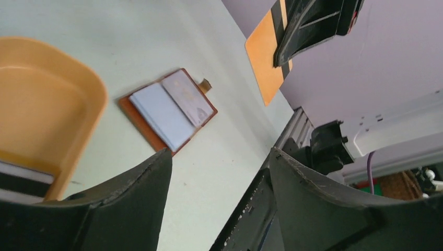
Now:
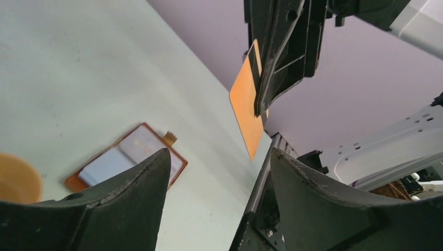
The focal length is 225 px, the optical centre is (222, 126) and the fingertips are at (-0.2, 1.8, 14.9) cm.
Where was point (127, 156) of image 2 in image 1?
[167, 93]
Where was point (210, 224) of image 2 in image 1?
[231, 167]
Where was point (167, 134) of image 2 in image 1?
[203, 82]
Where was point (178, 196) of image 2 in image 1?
[206, 138]
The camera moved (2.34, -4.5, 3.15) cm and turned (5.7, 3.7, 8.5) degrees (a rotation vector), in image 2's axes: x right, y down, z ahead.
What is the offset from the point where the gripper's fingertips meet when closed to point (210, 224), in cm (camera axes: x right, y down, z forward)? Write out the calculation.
In image 1: (231, 167)
Lens distortion: small
With the camera's turn undone = (231, 167) rotated by (-5.7, -3.7, -8.5) degrees = (224, 190)
Shift in y = 190 - 224 = -34 px
Pixels from centre = 190 - 126 = 64 px
Depth = (focal length · move down - pixels from centre · move ahead) / shift = (225 · (-4.5) - 64 · 3.15) / (-34) = (-1012.5 - 201.6) / (-34) = -1214.1 / (-34) = 35.7 cm
Right of the camera = (x - centre x) · depth / focal length = (210 - 222) · 35.7 / 225 = -1.9 cm
Down from the camera = (y - centre y) · depth / focal length = (224 - 126) · 35.7 / 225 = 15.5 cm
Offset = (right, down, depth) - fingertips = (-1.9, 15.5, 35.7) - (-0.2, 1.8, 14.9) = (-1.7, 13.7, 20.8) cm
If I closed now, would that point be between the fingertips? no
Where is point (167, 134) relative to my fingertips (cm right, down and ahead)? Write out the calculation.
In image 1: (203, 82)
Lens distortion: small
With the camera's turn undone = (203, 82) rotated by (-5.7, -3.7, -8.5) degrees = (184, 109)
Shift in y = 109 - 134 = -25 px
Pixels from centre = 109 - 126 = -17 px
Depth = (focal length · move down - pixels from centre · move ahead) / shift = (225 · (-4.5) - (-17) · 3.15) / (-25) = (-1012.5 - (-53.55)) / (-25) = -958.95 / (-25) = 38.4 cm
Right of the camera = (x - centre x) · depth / focal length = (167 - 222) · 38.4 / 225 = -9.4 cm
Down from the camera = (y - centre y) · depth / focal length = (134 - 126) · 38.4 / 225 = 1.4 cm
Offset = (right, down, depth) - fingertips = (-9.4, 1.4, 38.4) - (-0.2, 1.8, 14.9) = (-9.2, -0.4, 23.5) cm
If I closed now, would that point be between the fingertips? no
